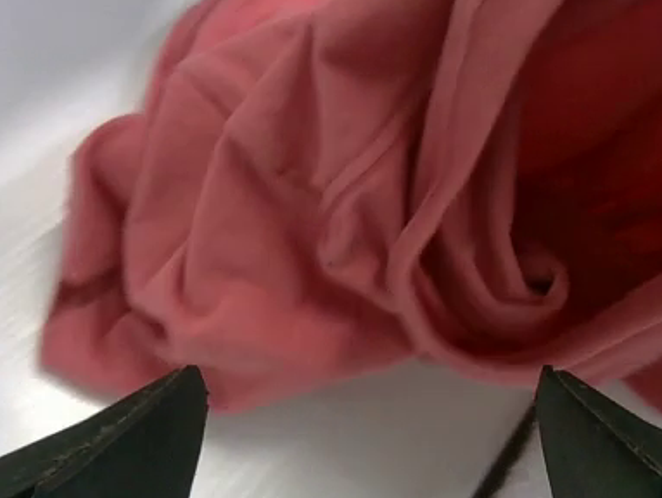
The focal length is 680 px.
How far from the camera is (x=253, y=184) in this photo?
0.753 feet

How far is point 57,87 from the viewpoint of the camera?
322 millimetres

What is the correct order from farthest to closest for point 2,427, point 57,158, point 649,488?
point 57,158 → point 2,427 → point 649,488

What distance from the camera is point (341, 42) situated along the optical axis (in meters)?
0.202

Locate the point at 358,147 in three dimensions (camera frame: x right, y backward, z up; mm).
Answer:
(9, -210, 31)

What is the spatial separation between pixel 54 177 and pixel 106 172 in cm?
6.1

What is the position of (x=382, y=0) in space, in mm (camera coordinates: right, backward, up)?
(15, -195, 70)

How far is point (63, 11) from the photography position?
33.9 cm

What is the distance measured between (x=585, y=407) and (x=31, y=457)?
85 millimetres

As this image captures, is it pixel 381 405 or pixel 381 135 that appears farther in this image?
pixel 381 405

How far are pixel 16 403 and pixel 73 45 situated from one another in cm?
16.8

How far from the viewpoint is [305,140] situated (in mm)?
222

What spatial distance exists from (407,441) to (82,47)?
0.238 meters

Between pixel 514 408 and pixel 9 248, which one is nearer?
pixel 9 248

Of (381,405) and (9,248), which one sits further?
(381,405)

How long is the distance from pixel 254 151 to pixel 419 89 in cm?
5.6

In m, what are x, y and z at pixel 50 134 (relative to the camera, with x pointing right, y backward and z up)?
(-0.121, -0.312, 0.049)

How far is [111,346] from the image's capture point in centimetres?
26.3

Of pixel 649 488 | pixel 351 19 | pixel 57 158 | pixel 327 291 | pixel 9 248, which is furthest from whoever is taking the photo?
pixel 57 158

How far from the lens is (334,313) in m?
0.237

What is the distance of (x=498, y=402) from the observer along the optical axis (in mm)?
332

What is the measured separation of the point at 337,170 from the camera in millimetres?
214

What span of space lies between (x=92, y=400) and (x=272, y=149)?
127 mm
